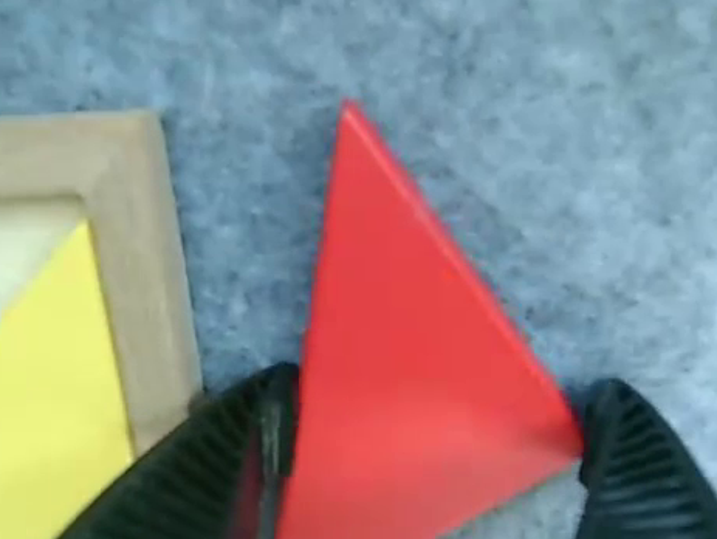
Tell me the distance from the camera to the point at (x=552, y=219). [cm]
10.5 centimeters
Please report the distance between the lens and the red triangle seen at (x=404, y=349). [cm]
10.3 centimeters
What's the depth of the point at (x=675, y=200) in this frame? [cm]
10.3 centimeters
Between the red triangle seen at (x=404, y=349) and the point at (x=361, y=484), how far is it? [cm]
2.4 centimeters
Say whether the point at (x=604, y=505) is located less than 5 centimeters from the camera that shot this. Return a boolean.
False
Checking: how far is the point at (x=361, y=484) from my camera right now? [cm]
11.1 centimeters
